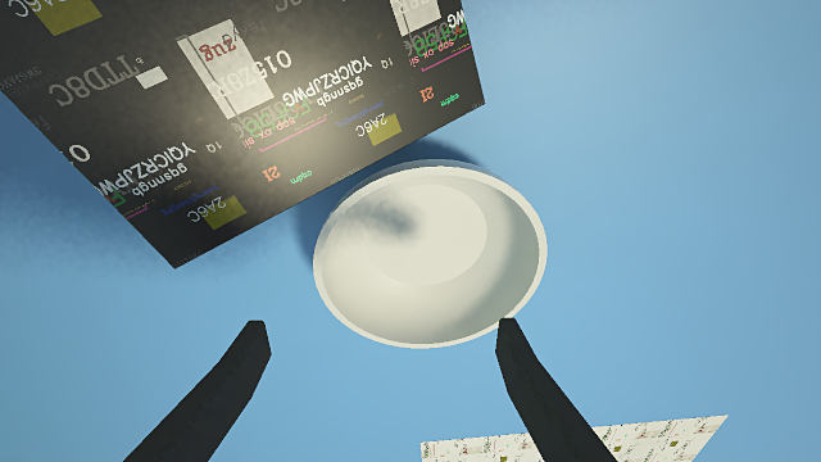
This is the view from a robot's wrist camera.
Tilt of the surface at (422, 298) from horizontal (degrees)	37
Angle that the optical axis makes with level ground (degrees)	56
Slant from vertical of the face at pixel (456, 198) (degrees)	89
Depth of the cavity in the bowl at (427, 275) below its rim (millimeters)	29
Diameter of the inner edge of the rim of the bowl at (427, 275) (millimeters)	107
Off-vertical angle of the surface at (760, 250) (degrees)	90
